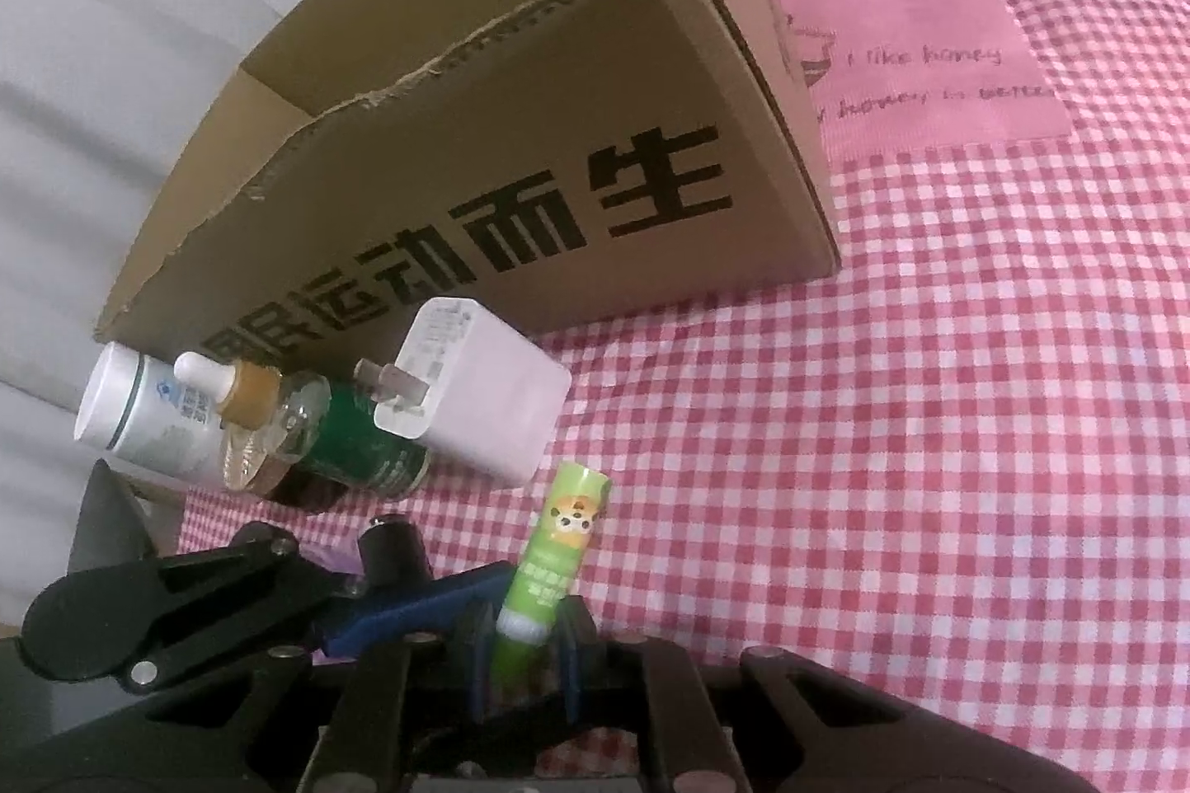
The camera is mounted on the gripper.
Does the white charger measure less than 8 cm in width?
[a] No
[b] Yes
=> b
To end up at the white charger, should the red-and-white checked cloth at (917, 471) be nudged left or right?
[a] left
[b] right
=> a
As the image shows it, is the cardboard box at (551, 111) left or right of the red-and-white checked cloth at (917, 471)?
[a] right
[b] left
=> b
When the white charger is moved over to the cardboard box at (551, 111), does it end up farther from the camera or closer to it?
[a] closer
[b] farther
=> a
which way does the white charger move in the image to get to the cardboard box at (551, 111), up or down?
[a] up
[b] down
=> a
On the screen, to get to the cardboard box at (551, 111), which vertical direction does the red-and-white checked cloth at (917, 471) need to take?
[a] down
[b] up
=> b
